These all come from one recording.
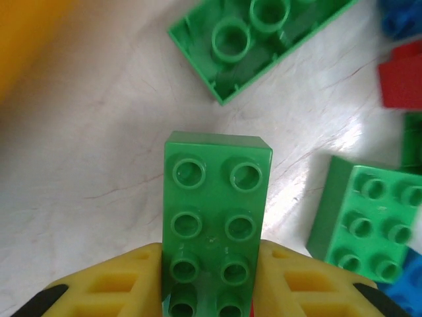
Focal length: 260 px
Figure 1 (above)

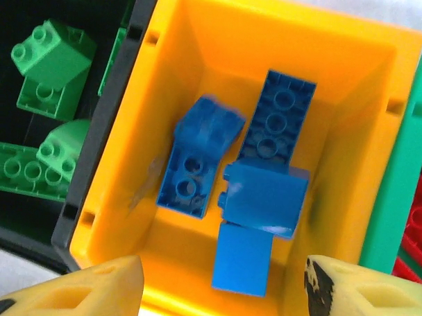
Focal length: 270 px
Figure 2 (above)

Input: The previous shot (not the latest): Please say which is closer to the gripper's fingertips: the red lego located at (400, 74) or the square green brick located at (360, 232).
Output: the square green brick
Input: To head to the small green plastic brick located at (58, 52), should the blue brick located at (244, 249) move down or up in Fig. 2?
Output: up
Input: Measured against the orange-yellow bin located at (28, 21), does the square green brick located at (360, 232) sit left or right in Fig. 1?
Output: right
